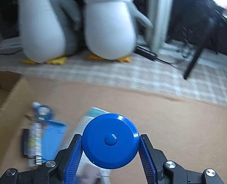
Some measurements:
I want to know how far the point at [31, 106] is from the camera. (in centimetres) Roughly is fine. 26 centimetres
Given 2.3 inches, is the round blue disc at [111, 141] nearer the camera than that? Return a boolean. false
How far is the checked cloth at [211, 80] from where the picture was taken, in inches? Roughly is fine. 12 inches
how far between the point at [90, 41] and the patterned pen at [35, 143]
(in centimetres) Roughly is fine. 25 centimetres
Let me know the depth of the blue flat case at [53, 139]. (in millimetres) 210 millimetres
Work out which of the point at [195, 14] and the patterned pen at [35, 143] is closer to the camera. the patterned pen at [35, 143]
